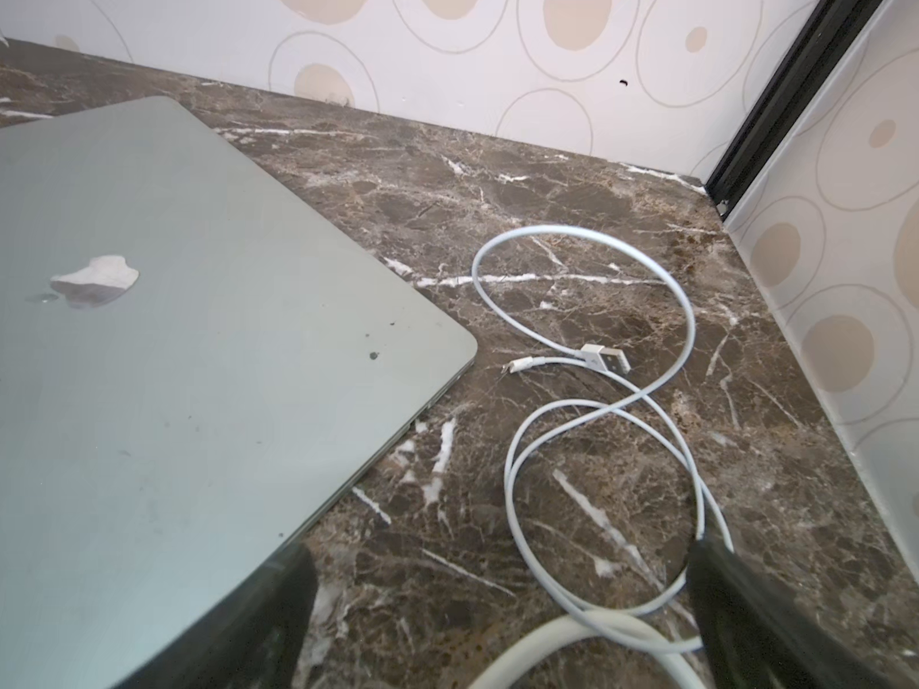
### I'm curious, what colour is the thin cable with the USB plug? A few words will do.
White

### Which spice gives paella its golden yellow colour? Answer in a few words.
Saffron

### Q: how far are the fingertips from the silver laptop at column 160, row 327 (centimeters)?
Roughly 18.3 cm

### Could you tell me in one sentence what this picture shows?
A closed laptop and a loosely coiled USB cable lie on a dark marbled surface in front of a wall patterned with circles.

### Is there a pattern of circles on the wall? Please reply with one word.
Yes

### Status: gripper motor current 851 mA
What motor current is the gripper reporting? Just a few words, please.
851 mA

